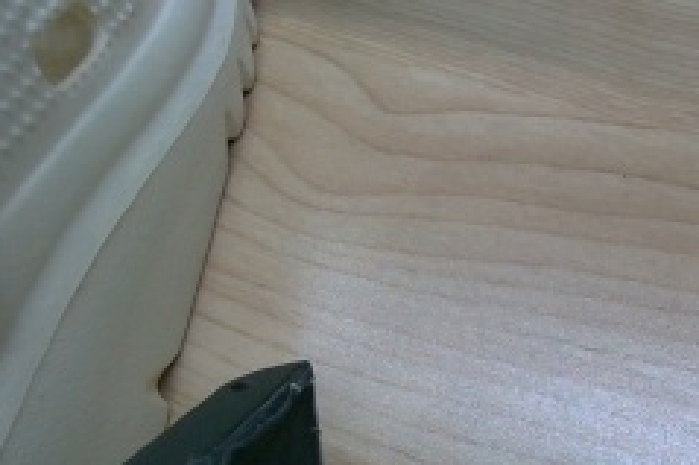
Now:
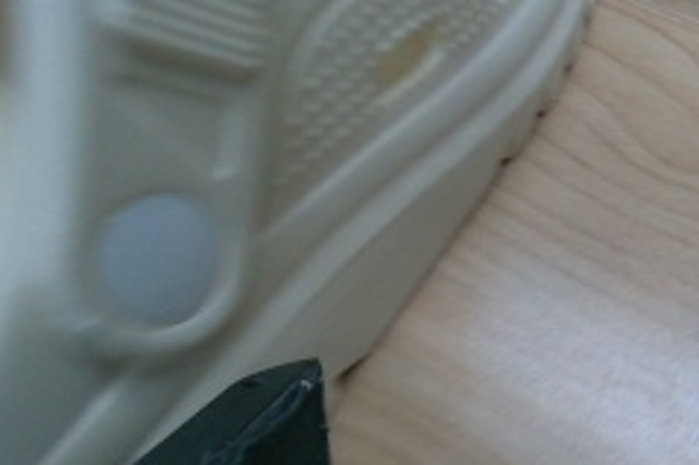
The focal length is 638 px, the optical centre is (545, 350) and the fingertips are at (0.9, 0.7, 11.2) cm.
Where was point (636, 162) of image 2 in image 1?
[287, 193]
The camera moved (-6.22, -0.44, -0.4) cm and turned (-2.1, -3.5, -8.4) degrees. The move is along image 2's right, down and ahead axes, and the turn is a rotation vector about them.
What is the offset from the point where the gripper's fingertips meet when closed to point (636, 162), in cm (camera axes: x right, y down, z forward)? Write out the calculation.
Match in image 1: (287, 193)
Lens distortion: small
With the camera's turn undone = (287, 193) rotated by (2.1, 3.5, 8.4) degrees = (356, 139)
Shift in x = 356 − 636 = -280 px
Pixels from centre = 356 − 545 = -189 px
Depth = (focal length × move right − pixels from centre × move ahead) ÷ shift = (638 × (-6.22) − (-189) × (-0.4)) ÷ (-280) = (-3968.36 − 75.6) ÷ (-280) = -4043.96 ÷ (-280) = 14.4 cm
Right of the camera = (x − centre x) × depth ÷ focal length = (636 − 545) × 14.4 ÷ 638 = 2.1 cm
Down from the camera = (y − centre y) × depth ÷ focal length = (162 − 350) × 14.4 ÷ 638 = -4.2 cm
From the fingertips = (right, down, depth) − fingertips = (2.1, -4.2, 14.4) − (0.9, 0.7, 11.2) = (1.2, -4.9, 3.2) cm
Would the fingertips close on that exact spot? no
